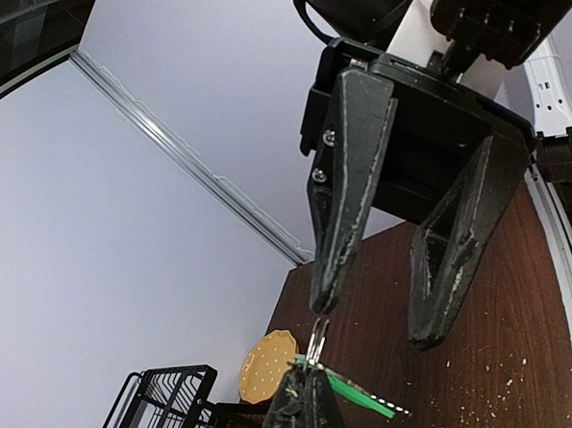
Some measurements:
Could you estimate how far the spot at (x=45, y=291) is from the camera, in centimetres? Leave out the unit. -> 52.4
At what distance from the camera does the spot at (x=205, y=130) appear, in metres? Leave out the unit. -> 0.801
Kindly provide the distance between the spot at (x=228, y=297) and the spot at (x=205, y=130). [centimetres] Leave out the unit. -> 43.8
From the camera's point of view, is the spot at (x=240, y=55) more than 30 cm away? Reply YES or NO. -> YES
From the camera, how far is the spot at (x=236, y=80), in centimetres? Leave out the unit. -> 67.5
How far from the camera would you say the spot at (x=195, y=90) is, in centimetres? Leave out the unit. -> 72.6
